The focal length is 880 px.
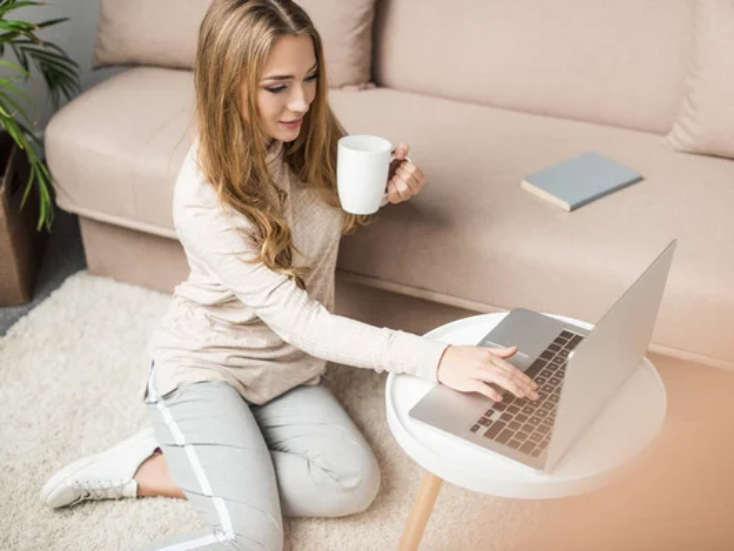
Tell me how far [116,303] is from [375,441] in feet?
2.52

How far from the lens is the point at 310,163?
152 cm

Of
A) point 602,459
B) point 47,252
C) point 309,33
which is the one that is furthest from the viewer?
point 47,252

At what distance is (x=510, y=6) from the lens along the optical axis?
6.82ft

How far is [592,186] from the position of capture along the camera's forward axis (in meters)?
1.79

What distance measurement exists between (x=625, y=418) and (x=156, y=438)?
0.83 meters

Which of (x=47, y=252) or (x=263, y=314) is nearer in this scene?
(x=263, y=314)

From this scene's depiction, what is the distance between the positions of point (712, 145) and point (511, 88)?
0.48 m

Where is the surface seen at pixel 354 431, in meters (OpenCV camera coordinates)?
(-0.02, 0.29, 1.63)

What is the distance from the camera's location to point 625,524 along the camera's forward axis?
835 mm

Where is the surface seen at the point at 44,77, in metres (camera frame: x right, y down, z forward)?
(-0.86, -0.53, 2.37)

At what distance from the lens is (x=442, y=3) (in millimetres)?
2127

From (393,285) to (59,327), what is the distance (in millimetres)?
809

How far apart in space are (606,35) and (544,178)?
44cm

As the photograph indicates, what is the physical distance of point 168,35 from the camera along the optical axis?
2.22 meters

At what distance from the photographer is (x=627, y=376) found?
1275 mm

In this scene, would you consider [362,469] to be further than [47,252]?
No

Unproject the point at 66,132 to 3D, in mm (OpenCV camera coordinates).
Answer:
(-681, -323, 2004)

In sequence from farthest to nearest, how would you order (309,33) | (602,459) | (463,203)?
(463,203), (309,33), (602,459)

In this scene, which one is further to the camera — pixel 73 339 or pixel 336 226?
pixel 73 339

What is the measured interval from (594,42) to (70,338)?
1375 mm

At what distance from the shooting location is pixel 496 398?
120cm

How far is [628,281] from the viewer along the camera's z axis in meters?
1.62
